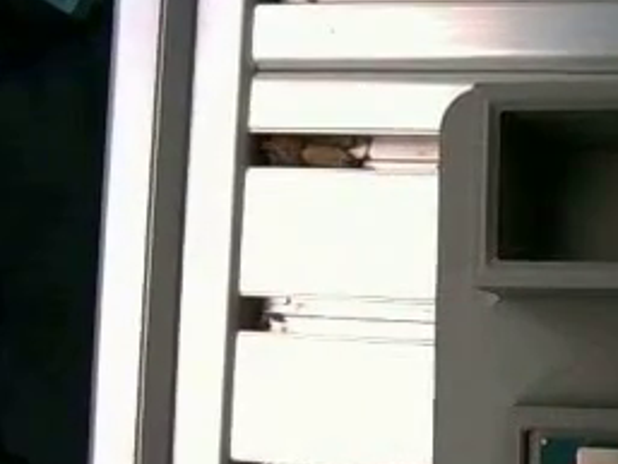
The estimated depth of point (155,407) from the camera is 23.8 cm.
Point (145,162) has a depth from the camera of 24.1 cm.
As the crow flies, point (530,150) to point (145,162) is 9.4 cm.
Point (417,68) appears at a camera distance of 22.4 cm.
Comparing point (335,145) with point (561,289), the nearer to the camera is point (561,289).
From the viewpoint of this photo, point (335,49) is 23.1 cm away.
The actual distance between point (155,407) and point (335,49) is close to 9.6 cm.
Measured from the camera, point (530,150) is 19.9 cm away.
